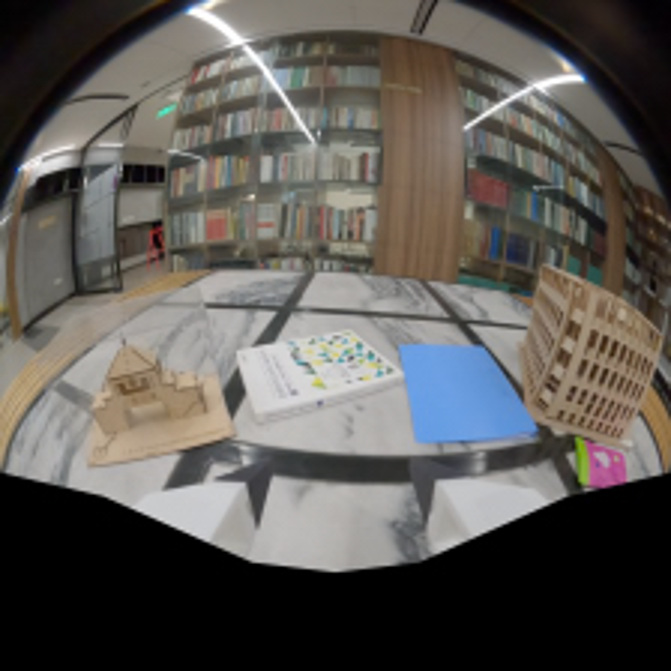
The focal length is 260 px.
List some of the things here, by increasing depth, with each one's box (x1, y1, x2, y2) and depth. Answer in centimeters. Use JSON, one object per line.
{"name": "blue folder", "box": [398, 344, 536, 443], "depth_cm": 45.1}
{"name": "white book", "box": [237, 330, 404, 422], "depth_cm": 46.9}
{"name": "white book", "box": [362, 207, 377, 243], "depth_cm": 191.9}
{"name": "white book", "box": [258, 204, 279, 240], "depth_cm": 194.2}

